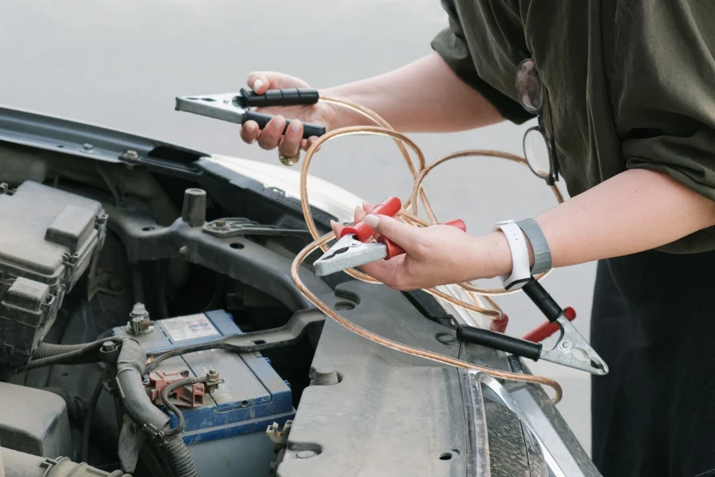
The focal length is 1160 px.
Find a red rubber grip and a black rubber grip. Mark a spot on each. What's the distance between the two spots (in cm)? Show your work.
Red rubber grip: pixel (400, 250), depth ~ 124.1 cm
Black rubber grip: pixel (499, 342), depth ~ 142.8 cm
Offset across the image ~ 17.1 cm
Depth offset = 142.8 - 124.1 = 18.7 cm
Straight-line distance = sqrt(offset across the image**2 + depth offset**2) = sqrt(17.1**2 + 18.7**2) = 25.3 cm
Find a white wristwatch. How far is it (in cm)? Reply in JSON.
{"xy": [516, 255], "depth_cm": 121.9}
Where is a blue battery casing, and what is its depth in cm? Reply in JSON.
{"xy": [237, 372], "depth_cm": 138.2}
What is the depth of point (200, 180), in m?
1.819
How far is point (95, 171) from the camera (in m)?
1.821
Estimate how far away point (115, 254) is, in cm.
180.5
